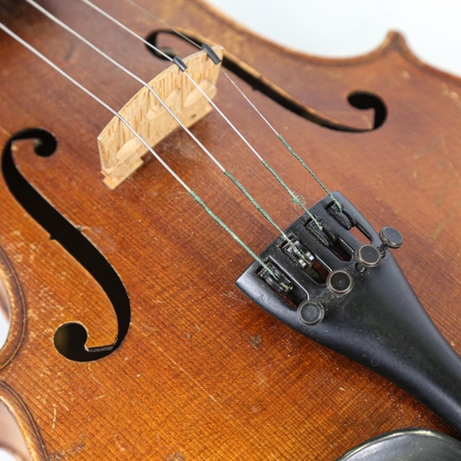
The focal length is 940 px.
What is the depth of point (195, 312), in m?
0.234
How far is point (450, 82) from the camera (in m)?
0.283
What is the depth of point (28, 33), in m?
0.278
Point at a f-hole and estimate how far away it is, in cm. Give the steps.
Position in the image: (275, 90)
Opposite edges: (146, 39), (382, 125)
Size in pixels = √((382 - 146)² + (125 - 39)²) = 251 px
Real size ≈ 7.5 cm
Distance from the camera = focal length × real size / size in pixels = 940 × 7.5 / 251 = 28.1 cm
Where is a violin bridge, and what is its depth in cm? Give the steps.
Position in the image: (157, 116)
Opposite edges: (101, 170), (223, 50)
Size in pixels = √((223 - 101)² + (170 - 50)²) = 171 px
Real size ≈ 4.5 cm
Distance from the camera = focal length × real size / size in pixels = 940 × 4.5 / 171 = 24.7 cm
